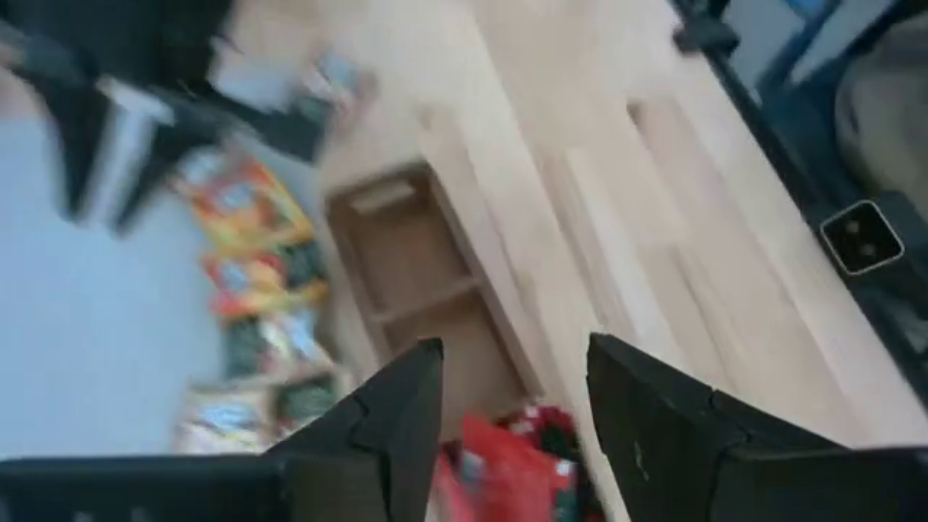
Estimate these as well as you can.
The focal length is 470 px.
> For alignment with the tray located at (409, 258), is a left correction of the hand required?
Yes
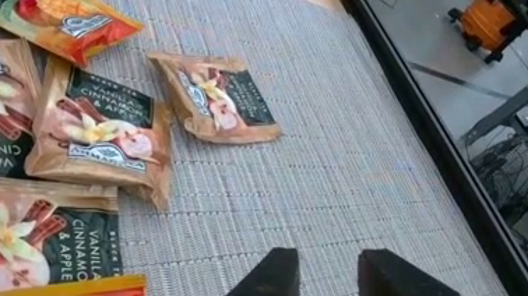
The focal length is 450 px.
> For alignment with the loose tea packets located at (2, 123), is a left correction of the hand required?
Yes
